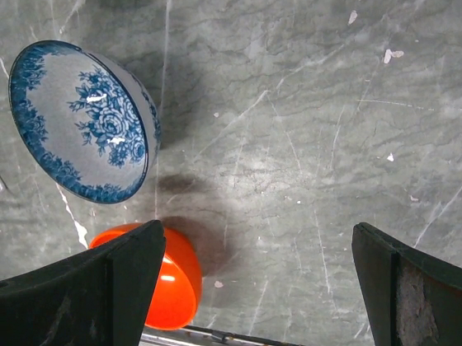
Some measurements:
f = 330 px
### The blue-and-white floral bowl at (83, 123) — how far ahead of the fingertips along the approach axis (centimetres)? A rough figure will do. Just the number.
14

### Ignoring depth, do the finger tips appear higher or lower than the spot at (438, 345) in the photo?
higher

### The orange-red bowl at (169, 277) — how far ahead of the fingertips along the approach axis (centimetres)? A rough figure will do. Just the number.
6

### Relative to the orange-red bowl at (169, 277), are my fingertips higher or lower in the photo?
higher

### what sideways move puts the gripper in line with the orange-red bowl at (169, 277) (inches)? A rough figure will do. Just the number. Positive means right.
-4

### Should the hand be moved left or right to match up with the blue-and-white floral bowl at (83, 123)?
left

